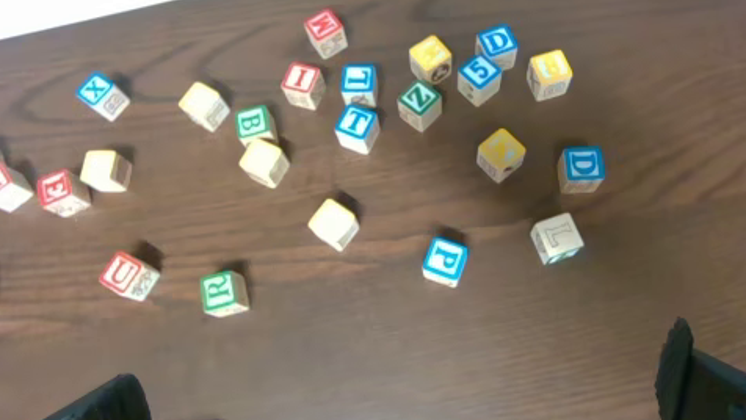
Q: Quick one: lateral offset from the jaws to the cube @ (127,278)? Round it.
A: left 9 inches
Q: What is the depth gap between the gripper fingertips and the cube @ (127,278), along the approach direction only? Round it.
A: 12 inches
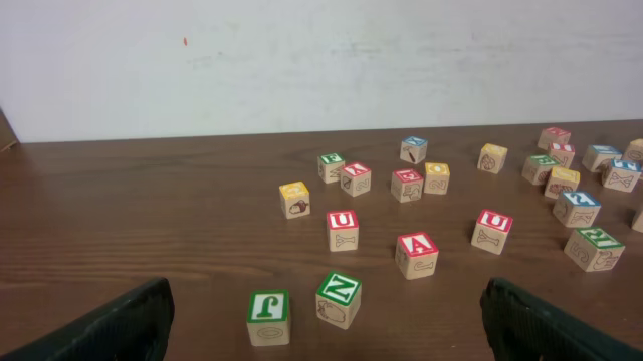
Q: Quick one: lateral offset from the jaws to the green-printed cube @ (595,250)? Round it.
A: right 10 inches
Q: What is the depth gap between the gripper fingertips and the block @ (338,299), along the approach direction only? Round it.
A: 5 inches
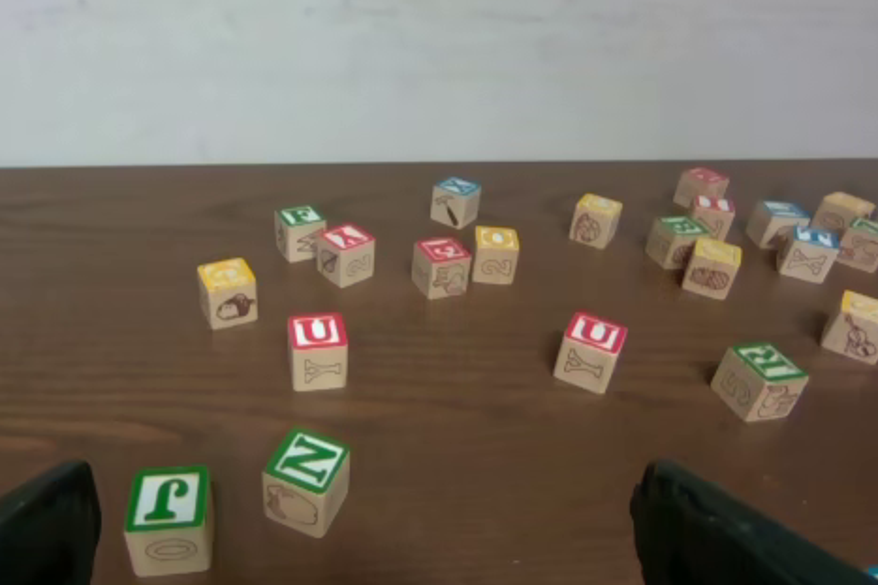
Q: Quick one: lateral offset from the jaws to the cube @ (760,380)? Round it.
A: right 8 inches
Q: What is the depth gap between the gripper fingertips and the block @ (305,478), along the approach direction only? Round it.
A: 5 inches
